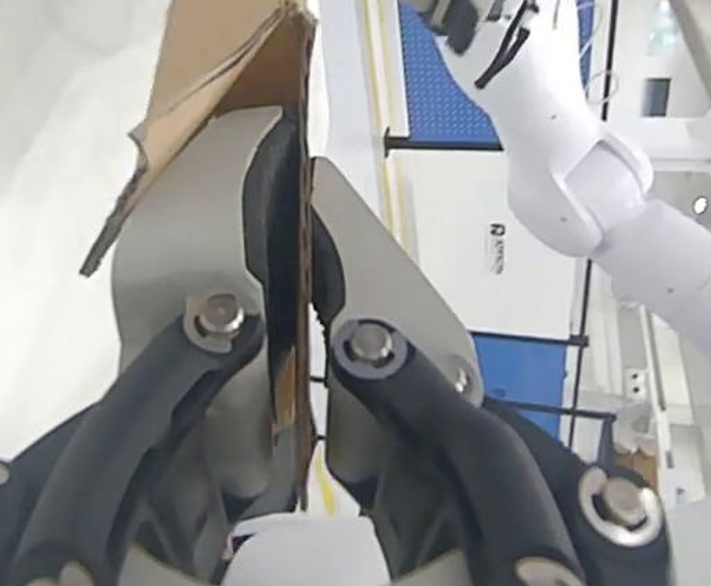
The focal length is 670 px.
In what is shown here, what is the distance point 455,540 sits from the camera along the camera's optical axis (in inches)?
2.99

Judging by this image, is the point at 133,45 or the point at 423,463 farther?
the point at 133,45

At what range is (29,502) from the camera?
76 mm

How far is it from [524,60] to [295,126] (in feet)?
1.179

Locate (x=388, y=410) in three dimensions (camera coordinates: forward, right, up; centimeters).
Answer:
(8.5, 0.4, -1.4)

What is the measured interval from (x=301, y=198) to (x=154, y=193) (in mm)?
25

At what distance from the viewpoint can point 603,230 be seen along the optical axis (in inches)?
22.84

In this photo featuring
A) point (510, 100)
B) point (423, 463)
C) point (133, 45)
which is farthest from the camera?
point (510, 100)

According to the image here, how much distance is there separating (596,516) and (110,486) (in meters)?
0.052

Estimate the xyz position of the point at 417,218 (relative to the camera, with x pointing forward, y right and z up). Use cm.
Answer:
(394.3, 36.7, 44.0)

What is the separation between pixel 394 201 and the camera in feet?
12.579

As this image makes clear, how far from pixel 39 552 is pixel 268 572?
23.40 inches

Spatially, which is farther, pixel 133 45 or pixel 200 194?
pixel 133 45

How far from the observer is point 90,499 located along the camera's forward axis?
0.231 ft

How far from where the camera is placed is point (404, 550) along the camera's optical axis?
9.3cm

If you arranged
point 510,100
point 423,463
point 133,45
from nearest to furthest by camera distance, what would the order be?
1. point 423,463
2. point 133,45
3. point 510,100

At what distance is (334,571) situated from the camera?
58.8 centimetres

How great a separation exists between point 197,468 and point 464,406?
0.114 feet

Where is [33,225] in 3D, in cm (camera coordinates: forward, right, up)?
(30.4, -15.3, 3.1)

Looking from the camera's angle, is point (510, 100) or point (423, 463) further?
point (510, 100)

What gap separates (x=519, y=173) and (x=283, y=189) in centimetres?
46.8

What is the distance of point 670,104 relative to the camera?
5888 mm

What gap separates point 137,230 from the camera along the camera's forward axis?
0.323ft
